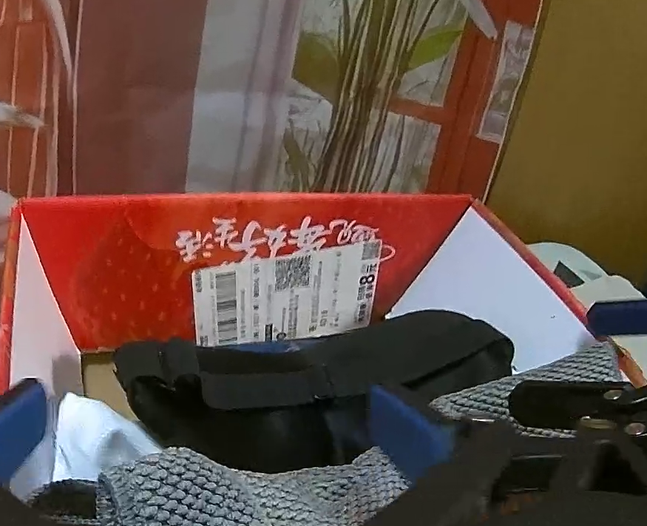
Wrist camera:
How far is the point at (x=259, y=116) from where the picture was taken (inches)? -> ~20.6 inches
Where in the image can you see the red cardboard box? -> (x=143, y=266)
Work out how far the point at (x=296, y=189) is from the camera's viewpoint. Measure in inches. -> ~23.4 inches
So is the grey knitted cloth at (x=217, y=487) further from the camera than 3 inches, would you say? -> yes
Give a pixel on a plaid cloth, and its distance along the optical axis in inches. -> I can't spot any plaid cloth.
